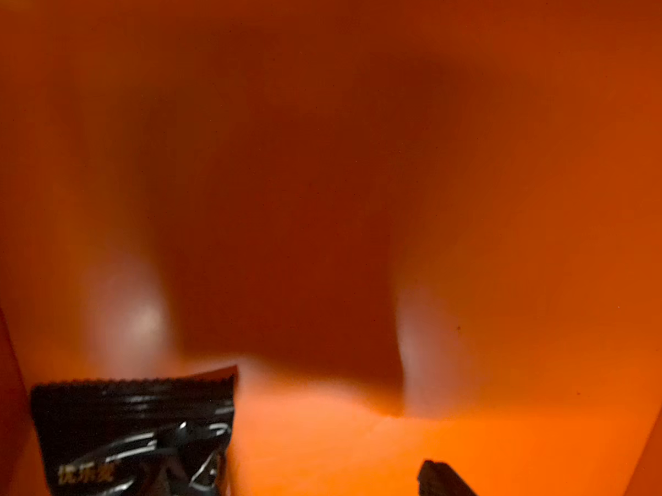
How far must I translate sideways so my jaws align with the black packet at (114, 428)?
Left: 4.6 centimeters.

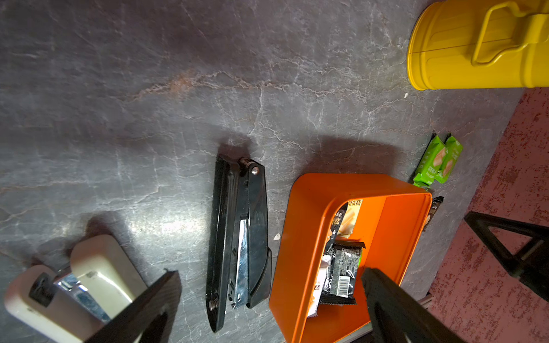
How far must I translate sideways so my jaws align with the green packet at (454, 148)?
Right: 32.1 centimeters.

